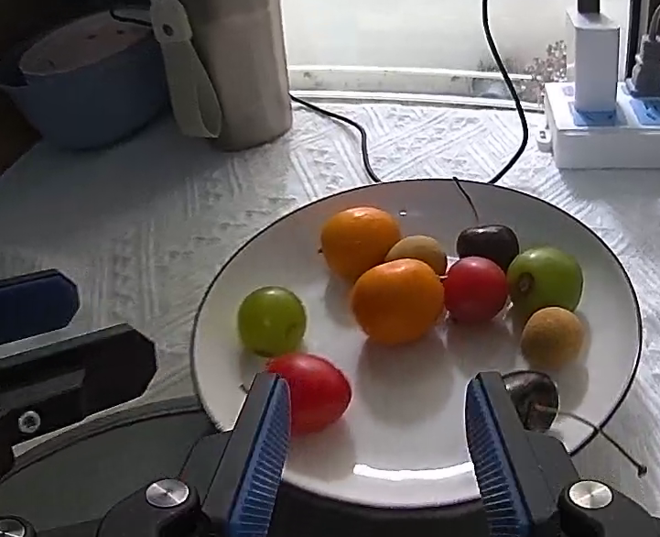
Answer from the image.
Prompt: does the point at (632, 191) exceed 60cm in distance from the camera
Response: nope

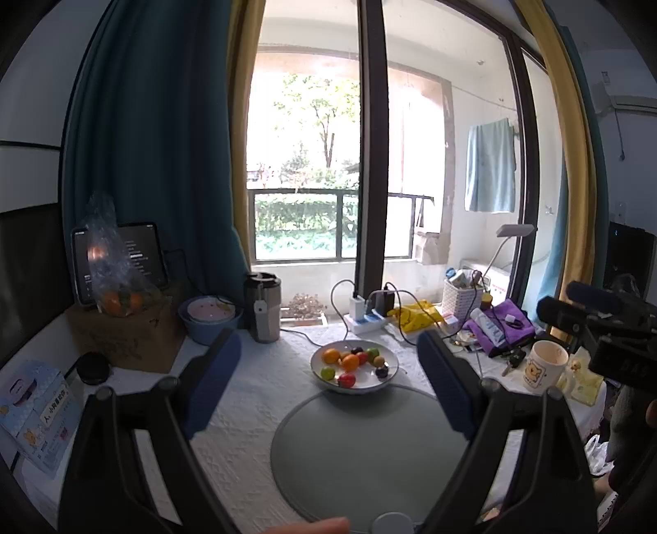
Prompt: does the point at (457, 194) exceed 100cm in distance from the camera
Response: yep

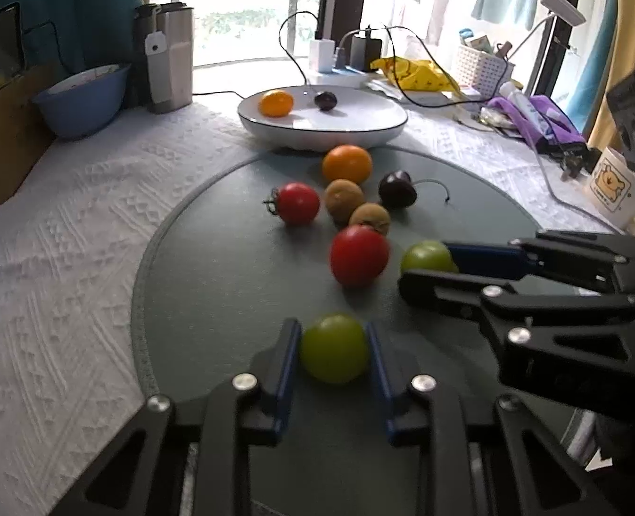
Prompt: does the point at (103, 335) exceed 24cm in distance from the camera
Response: nope

